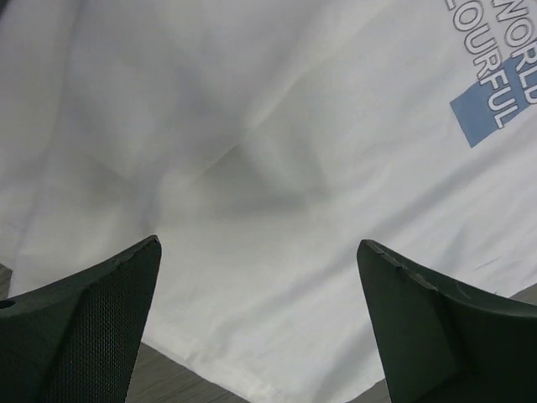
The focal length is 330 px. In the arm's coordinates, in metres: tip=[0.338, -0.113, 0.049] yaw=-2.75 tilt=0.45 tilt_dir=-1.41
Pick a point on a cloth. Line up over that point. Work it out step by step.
Cloth: pixel (265, 134)
Going straight down, the gripper lands at: (256, 212)
Offset right in the image ~ 0.005 m
Offset up in the image ~ 0.042 m
Image right, in the arm's axes = (cos(yaw), sin(yaw)) = (cos(-2.75), sin(-2.75)) = (-0.924, -0.382)
Image up, in the arm's axes = (-sin(yaw), cos(yaw)) = (0.382, -0.924)
Move = offset right * image right + offset up * image up = 0.005 * (-0.924, -0.382) + 0.042 * (0.382, -0.924) = (0.011, -0.041) m
Goal = tip + move = (0.338, -0.113) + (0.011, -0.041) = (0.349, -0.154) m
Length of the move = sqrt(0.011**2 + (-0.041)**2) = 0.042 m
Lined up already (within 0.02 m)? 0.042 >= 0.02, so no
